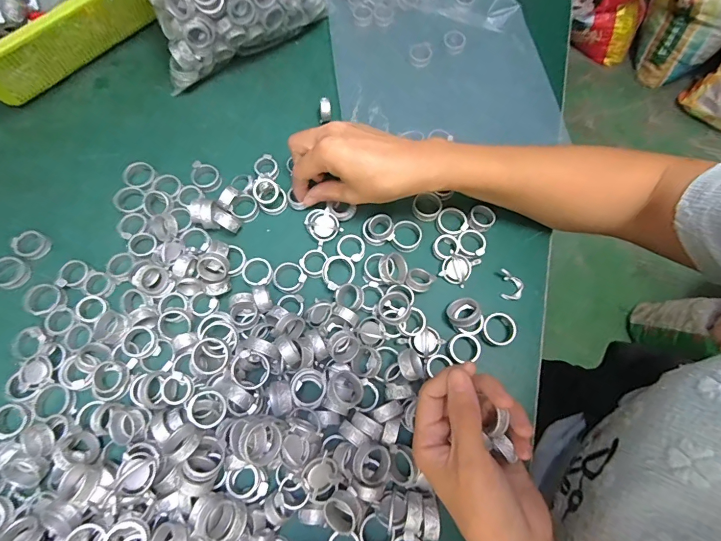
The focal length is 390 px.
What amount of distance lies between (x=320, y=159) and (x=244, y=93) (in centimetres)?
17.6

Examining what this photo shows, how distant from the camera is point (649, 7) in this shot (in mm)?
1320

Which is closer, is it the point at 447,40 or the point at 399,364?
the point at 399,364

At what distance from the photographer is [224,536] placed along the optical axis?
250mm

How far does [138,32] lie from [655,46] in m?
1.717

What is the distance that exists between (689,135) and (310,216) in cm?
163.7

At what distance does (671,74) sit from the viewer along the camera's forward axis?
55.89 inches

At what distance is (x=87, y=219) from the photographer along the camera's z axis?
35.4cm

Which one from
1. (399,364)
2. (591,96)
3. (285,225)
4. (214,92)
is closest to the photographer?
(399,364)

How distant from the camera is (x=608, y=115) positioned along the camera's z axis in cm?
134.3

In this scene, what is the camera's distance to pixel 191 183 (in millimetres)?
363

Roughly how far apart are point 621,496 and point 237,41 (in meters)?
0.480

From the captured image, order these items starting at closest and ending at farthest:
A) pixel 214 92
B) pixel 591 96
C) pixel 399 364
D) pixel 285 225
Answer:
pixel 399 364
pixel 285 225
pixel 214 92
pixel 591 96

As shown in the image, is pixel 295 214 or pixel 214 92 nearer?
pixel 295 214

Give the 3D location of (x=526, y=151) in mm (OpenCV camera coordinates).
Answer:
(138, -98, 319)

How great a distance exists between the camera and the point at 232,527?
0.252 meters

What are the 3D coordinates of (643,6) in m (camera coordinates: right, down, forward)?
(0.964, -0.901, 1.313)

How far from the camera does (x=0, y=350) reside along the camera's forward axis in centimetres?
31.4

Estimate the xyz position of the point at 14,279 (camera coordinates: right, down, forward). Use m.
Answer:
(-0.294, 0.007, 0.328)

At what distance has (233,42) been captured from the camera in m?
0.385

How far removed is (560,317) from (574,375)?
653 mm

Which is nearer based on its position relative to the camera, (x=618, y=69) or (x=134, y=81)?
(x=134, y=81)

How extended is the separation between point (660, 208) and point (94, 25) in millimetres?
561
